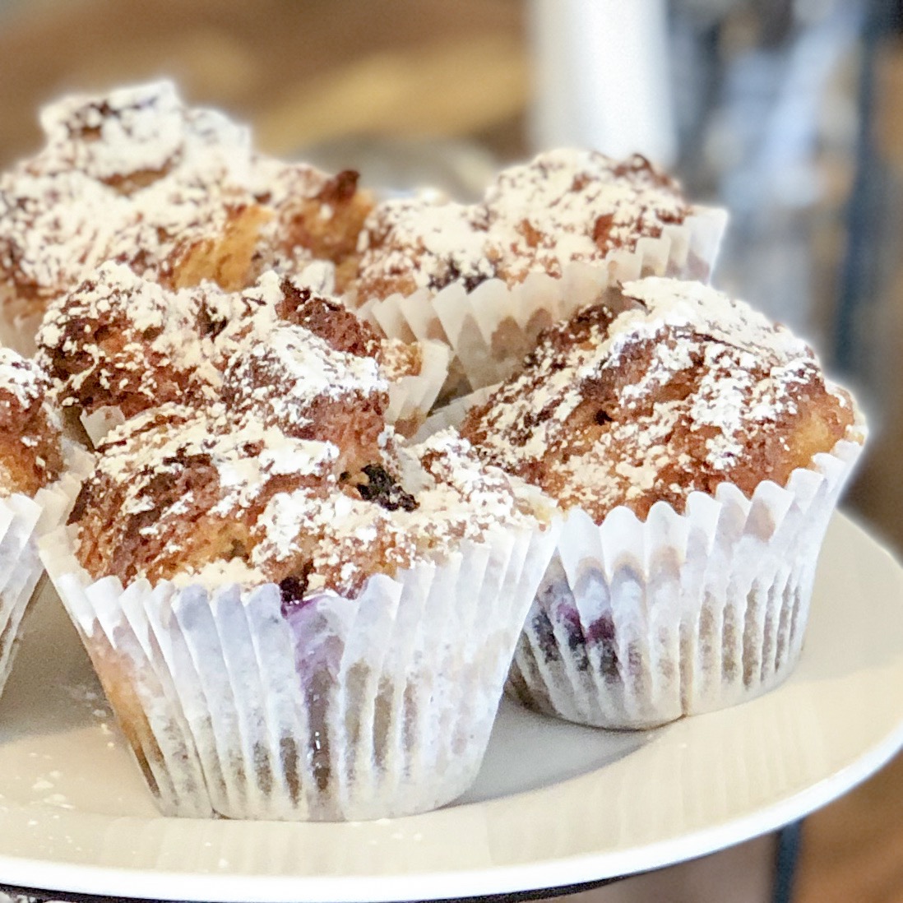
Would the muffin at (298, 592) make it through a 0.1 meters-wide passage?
yes
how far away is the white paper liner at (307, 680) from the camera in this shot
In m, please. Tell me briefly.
I'd say 0.260 meters.
